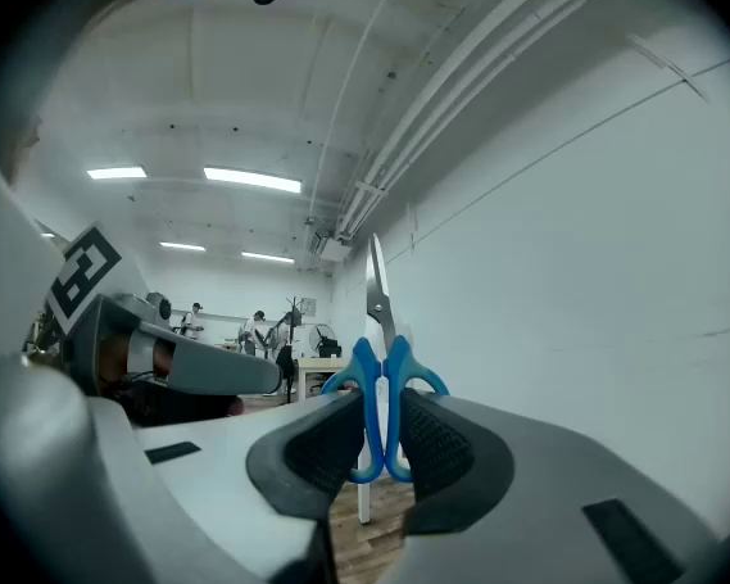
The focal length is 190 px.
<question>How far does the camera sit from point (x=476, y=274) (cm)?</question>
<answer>Maybe 124.0 cm.</answer>
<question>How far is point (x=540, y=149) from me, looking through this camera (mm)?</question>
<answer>Looks like 757 mm.</answer>
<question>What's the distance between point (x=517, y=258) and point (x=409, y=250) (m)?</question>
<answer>1.276 m</answer>
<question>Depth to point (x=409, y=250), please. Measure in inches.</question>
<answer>That's 83.9 in.</answer>
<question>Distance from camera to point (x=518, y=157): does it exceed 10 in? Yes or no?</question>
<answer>yes</answer>
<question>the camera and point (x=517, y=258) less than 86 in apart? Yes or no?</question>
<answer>yes</answer>
